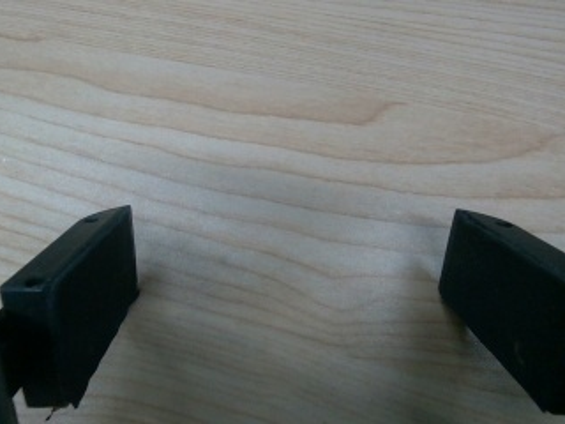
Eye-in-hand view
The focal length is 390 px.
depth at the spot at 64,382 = 0.059 meters.
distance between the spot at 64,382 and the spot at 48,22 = 0.146 meters.
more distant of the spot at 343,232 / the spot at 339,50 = The spot at 339,50.
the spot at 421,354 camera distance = 0.096 meters.
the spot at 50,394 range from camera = 0.059 meters.
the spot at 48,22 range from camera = 0.144 meters.
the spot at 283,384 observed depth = 0.091 meters.
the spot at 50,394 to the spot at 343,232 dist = 0.079 meters.
